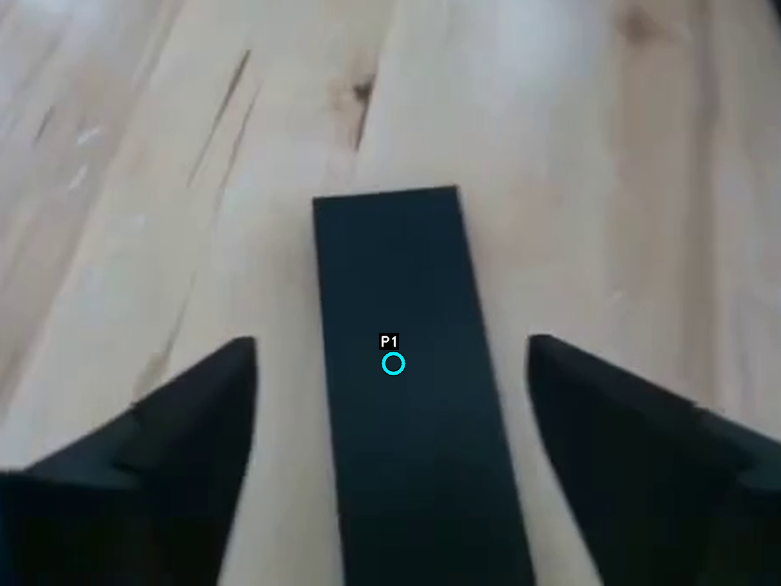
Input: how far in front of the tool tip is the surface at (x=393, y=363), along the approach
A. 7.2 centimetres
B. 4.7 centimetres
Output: B.
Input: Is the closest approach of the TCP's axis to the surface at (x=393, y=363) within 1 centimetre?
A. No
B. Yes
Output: A.
